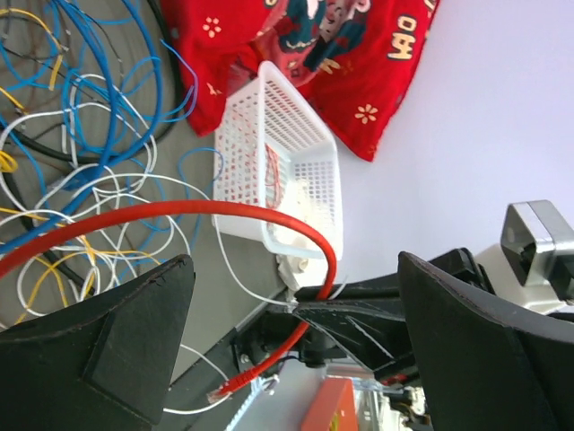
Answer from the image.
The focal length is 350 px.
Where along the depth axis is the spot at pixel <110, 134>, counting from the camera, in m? 0.313
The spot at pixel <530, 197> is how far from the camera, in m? 0.700
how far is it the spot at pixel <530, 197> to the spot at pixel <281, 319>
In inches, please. 21.8
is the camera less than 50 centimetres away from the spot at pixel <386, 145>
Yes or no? No.
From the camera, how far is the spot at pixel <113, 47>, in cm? 36.2
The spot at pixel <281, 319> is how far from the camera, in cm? 58.3
